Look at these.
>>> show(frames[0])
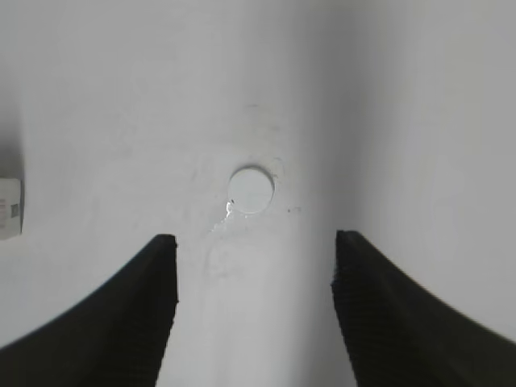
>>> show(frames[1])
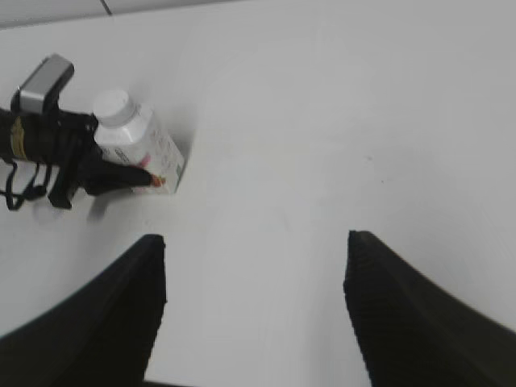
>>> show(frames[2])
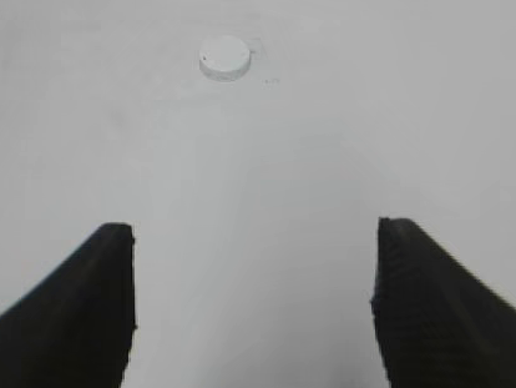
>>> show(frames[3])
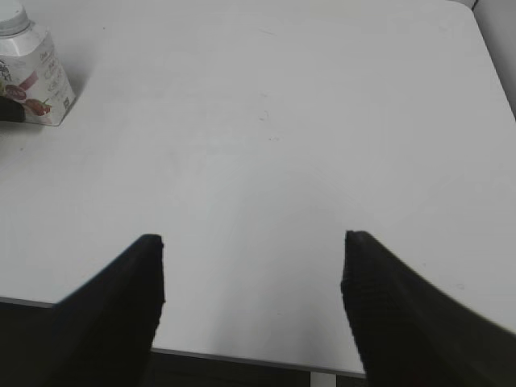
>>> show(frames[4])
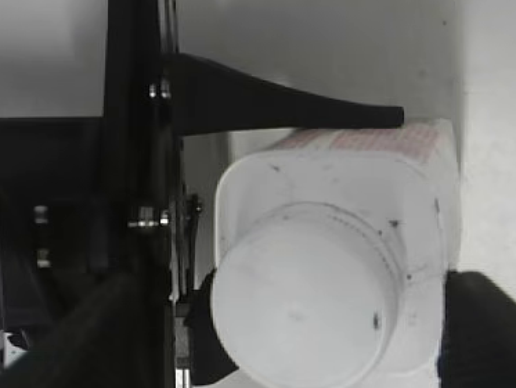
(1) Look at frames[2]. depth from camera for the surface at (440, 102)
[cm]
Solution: 44.4 centimetres
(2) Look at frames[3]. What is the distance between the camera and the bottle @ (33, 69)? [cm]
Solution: 38.7 centimetres
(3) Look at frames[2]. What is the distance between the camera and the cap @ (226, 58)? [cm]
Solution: 45.0 centimetres
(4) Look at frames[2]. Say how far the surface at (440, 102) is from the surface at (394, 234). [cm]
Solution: 35.9 centimetres
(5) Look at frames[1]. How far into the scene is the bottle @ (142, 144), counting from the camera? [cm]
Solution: 40.7 centimetres
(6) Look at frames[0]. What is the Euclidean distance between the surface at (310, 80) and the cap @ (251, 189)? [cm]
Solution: 10.0 centimetres
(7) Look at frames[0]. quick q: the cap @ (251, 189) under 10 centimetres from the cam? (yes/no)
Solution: no
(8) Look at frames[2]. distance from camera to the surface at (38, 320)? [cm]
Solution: 8.5 centimetres
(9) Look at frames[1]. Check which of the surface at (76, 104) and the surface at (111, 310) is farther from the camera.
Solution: the surface at (76, 104)
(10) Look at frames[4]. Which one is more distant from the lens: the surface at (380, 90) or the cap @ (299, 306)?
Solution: the surface at (380, 90)
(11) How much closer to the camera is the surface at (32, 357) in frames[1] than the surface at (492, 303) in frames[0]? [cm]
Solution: 27.1 centimetres
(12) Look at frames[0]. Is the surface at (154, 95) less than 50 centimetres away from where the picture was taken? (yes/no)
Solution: yes
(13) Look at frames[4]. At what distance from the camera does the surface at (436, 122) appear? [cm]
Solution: 22.5 centimetres
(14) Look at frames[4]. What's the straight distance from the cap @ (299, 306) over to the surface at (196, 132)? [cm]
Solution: 7.9 centimetres
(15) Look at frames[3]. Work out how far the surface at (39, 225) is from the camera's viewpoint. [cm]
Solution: 36.9 centimetres
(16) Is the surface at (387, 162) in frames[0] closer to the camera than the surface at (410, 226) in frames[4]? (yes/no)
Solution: no
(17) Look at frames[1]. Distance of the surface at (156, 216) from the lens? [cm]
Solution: 45.5 centimetres
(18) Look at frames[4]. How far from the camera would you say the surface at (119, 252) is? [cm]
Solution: 18.6 centimetres
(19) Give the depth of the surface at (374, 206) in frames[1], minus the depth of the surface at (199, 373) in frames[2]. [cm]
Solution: 5.8 centimetres
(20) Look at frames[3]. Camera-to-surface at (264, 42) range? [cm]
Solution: 56.1 centimetres
